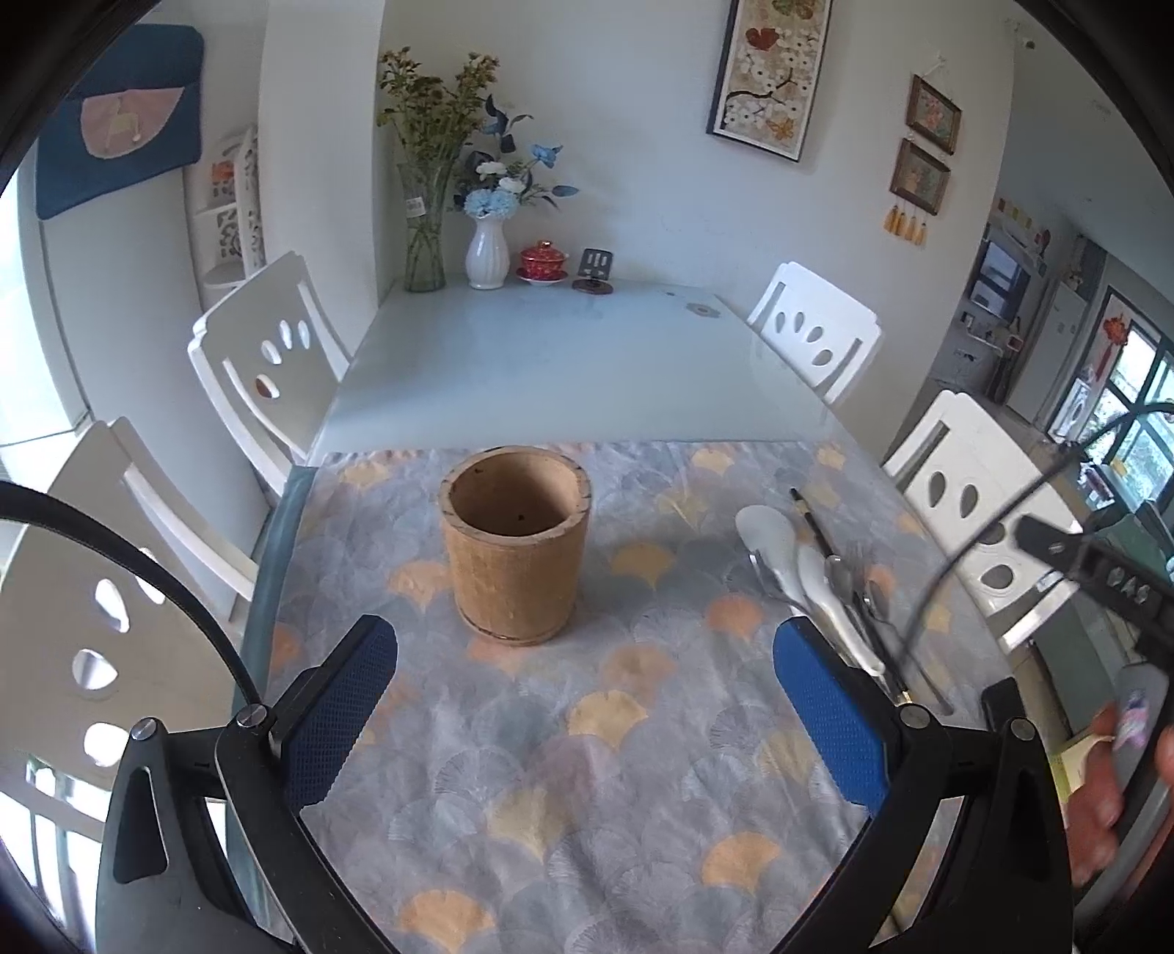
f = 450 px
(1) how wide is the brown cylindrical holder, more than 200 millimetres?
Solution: No
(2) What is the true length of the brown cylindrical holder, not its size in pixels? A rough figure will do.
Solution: 142 millimetres
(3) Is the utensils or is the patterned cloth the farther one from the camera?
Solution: The utensils
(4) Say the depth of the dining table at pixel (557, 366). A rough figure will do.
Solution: 673 millimetres
